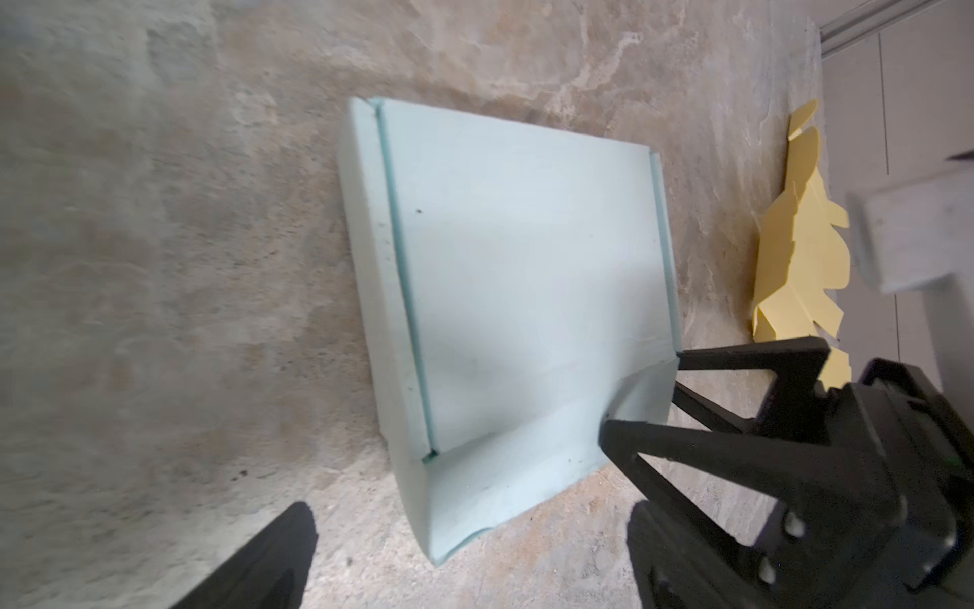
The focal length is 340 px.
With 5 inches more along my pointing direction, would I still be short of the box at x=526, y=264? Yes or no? no
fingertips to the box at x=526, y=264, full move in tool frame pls right 0.9 inches, up 1.9 inches and forward 2.5 inches
